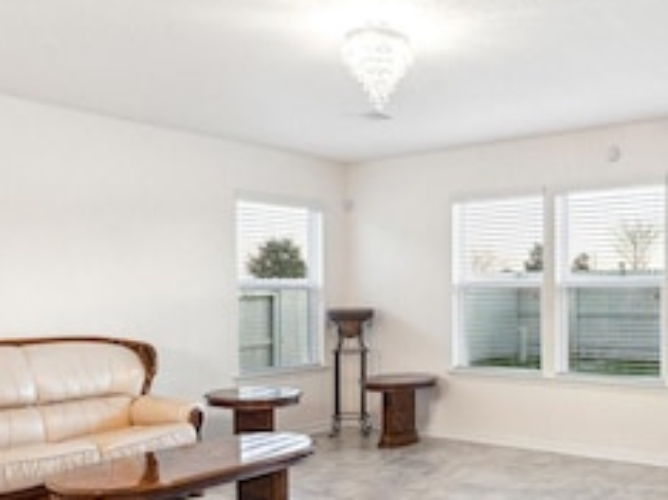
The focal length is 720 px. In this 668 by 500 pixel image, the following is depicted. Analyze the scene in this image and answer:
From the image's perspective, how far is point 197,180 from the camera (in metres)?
6.00

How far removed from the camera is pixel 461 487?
14.9 ft

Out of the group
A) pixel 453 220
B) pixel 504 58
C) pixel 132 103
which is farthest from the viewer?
pixel 453 220

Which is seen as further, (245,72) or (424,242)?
(424,242)

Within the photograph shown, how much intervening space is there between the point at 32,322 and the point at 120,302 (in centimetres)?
58

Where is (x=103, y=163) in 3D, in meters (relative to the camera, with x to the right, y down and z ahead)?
(-1.49, -0.57, 5.53)

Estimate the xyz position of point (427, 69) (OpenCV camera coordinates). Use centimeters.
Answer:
(56, -99, 403)

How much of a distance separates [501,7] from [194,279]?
11.7 feet

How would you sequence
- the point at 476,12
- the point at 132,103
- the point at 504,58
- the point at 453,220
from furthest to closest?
the point at 453,220, the point at 132,103, the point at 504,58, the point at 476,12

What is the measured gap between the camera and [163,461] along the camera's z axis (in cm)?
374

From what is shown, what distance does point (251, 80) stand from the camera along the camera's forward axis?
176 inches

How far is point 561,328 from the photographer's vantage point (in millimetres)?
5440

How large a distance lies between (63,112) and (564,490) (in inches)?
162

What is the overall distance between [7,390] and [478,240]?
3.51 metres

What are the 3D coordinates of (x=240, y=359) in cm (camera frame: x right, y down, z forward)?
(-68, 92, 621)

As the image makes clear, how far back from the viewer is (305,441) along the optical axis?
401 centimetres

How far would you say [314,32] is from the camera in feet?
11.7

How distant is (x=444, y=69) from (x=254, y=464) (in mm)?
2306

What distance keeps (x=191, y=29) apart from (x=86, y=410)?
96.4 inches

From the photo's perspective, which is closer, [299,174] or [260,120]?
[260,120]

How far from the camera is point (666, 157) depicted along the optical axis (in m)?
4.82

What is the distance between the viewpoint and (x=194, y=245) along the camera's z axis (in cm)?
595
